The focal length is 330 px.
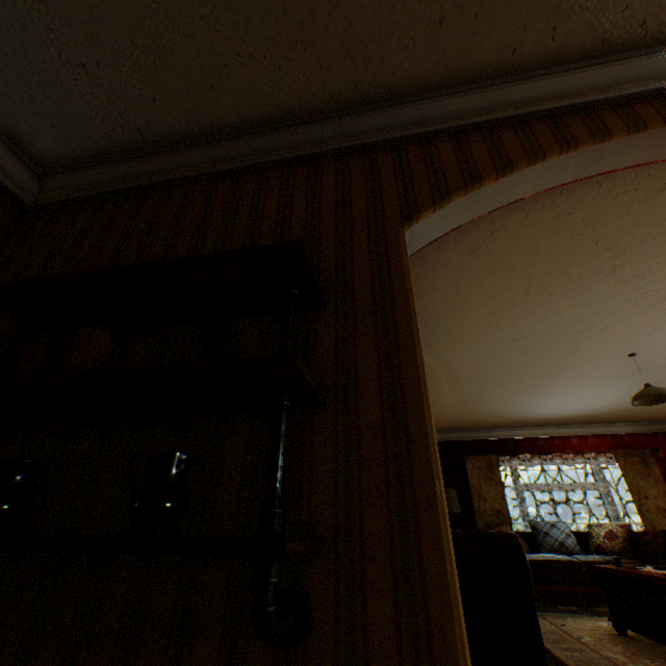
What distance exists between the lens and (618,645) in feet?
11.4

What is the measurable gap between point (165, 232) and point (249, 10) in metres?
1.16

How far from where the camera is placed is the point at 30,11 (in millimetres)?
1599

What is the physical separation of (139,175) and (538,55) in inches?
95.4

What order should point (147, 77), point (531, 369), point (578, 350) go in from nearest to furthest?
point (147, 77)
point (578, 350)
point (531, 369)

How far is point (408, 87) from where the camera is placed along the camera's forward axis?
1870 mm

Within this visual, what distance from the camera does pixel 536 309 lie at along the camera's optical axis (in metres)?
3.73

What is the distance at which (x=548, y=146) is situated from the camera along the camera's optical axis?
1670 mm

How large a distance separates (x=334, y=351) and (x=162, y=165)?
1822mm

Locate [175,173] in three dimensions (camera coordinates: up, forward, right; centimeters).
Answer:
(102, 213, -101)

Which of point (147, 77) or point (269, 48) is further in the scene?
point (147, 77)

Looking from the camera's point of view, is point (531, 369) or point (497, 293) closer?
point (497, 293)

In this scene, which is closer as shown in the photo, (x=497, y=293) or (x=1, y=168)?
(x=1, y=168)

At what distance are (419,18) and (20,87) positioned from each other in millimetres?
2201

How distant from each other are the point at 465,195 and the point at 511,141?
0.44 metres

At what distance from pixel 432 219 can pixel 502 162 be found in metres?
0.46

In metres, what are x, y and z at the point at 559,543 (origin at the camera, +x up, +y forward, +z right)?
(-3.87, 6.11, 4.15)

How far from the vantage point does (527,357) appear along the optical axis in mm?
4762

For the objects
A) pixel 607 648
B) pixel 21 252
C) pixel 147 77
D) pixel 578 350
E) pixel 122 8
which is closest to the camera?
pixel 122 8

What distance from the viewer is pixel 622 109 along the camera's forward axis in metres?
1.70

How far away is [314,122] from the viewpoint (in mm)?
1990

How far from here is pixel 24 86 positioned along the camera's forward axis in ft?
6.13

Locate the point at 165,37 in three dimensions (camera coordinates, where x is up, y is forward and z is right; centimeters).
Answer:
(149, 168, -84)
